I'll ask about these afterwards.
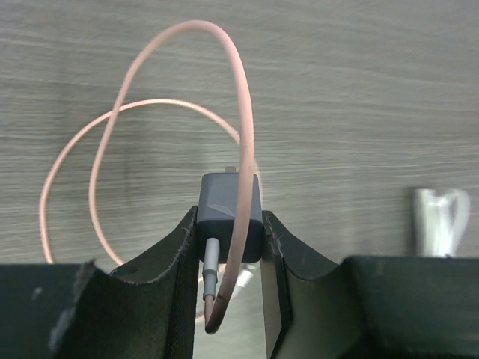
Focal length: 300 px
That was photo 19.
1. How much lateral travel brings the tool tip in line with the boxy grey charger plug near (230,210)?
0.1 centimetres left
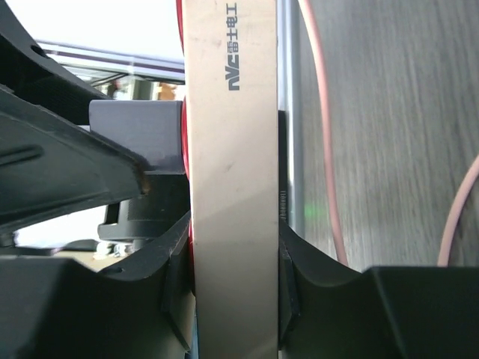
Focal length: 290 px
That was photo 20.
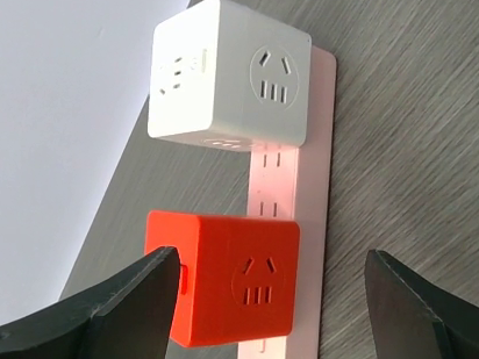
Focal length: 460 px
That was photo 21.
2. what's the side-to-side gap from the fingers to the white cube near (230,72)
1.8 centimetres left
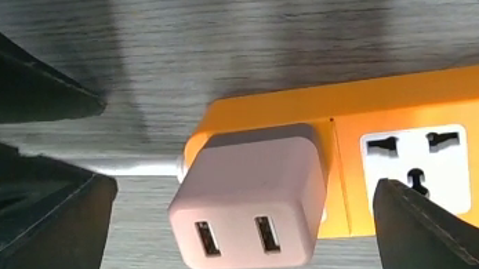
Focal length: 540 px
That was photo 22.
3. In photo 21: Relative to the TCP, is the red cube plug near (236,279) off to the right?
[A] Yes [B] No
B
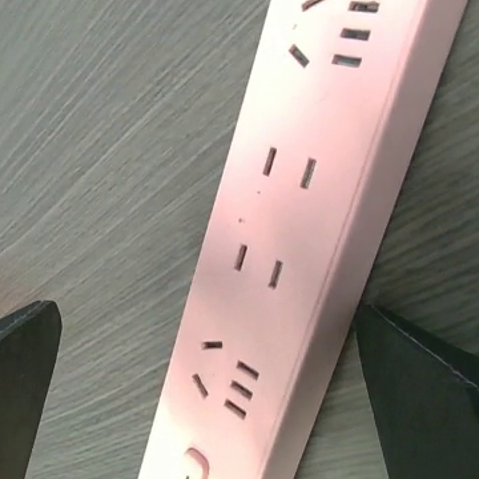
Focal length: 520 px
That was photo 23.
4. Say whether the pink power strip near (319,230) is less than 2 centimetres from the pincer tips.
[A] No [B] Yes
A
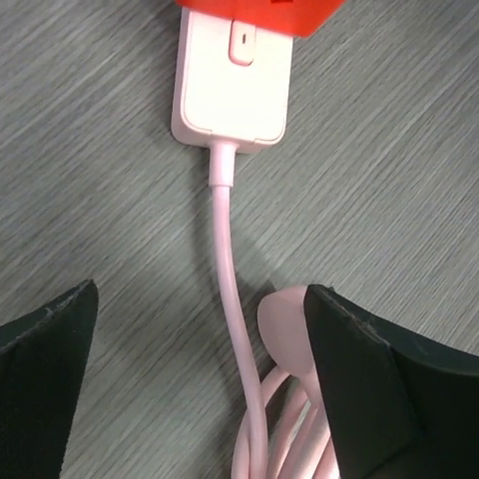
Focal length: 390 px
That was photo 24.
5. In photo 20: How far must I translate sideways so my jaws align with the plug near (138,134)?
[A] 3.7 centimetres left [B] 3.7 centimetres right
A
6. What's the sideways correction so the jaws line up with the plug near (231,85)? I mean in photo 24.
1.1 centimetres right
